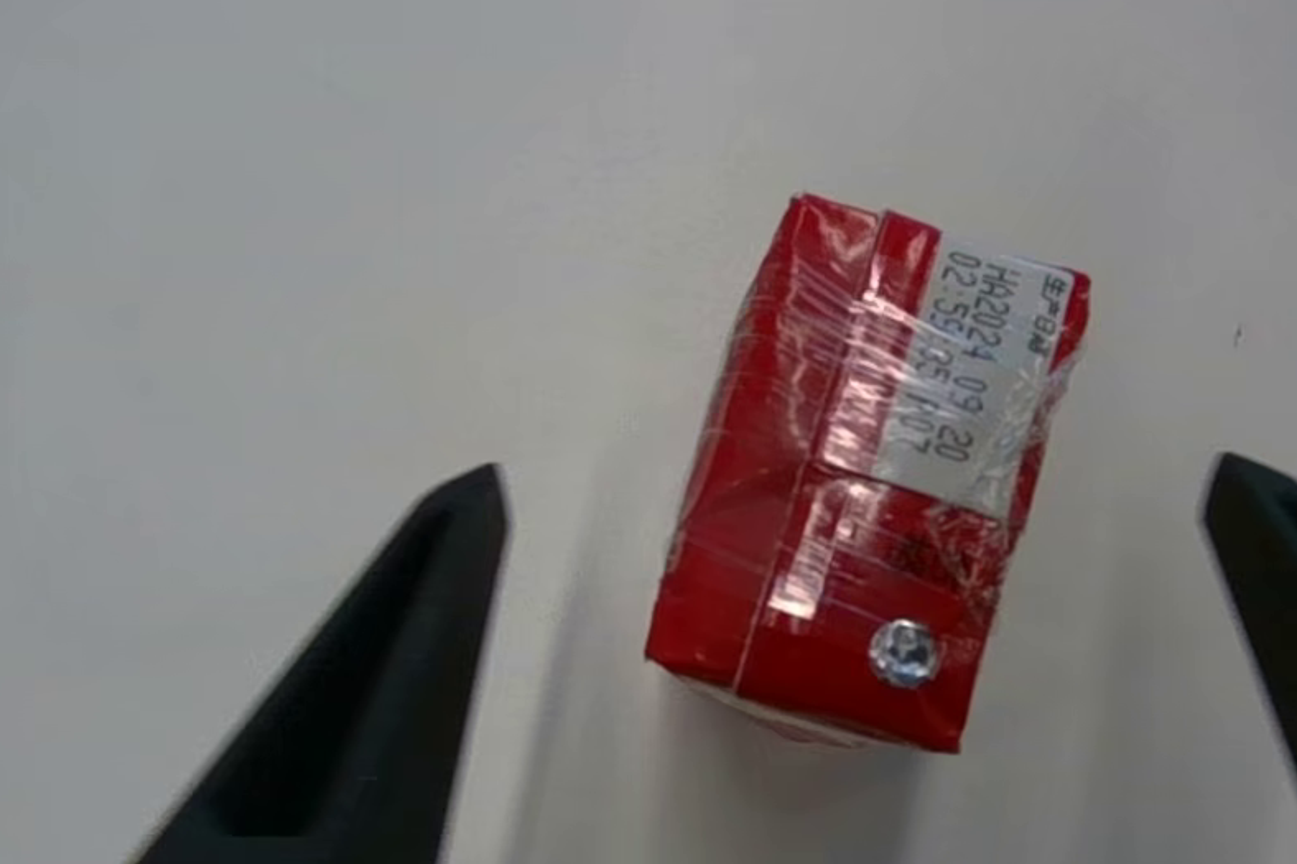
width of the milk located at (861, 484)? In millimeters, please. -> 31 mm
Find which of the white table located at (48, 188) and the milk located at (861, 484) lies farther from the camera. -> the white table
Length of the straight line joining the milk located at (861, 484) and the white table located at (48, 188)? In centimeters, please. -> 17.0 cm
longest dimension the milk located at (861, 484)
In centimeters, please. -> 4.9 cm
